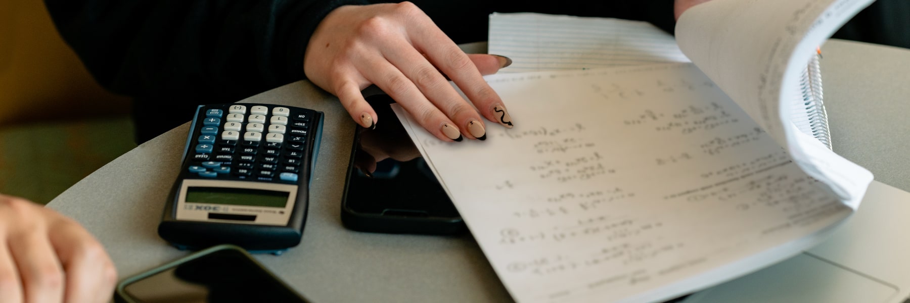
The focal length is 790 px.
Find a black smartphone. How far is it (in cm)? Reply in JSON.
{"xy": [394, 182], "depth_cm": 44.8}
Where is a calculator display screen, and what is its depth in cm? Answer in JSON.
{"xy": [237, 197], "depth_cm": 42.4}
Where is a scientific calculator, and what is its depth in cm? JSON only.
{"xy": [244, 179], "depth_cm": 43.2}
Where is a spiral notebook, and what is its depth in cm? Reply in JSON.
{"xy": [624, 51], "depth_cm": 61.2}
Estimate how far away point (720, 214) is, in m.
0.43
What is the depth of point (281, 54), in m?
0.61
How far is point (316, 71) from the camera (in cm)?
56.1
